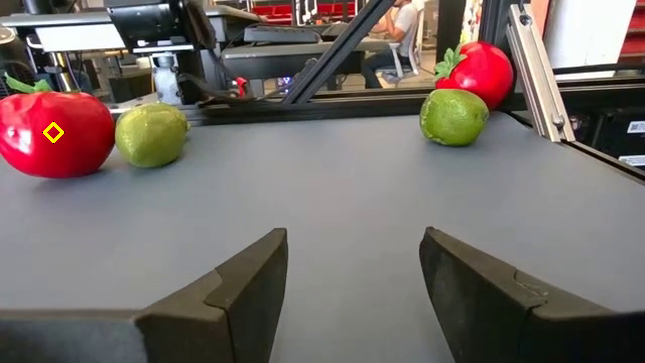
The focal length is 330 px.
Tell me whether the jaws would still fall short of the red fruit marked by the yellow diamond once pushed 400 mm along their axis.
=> No.
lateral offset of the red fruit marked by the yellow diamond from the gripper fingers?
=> 216 mm to the left.
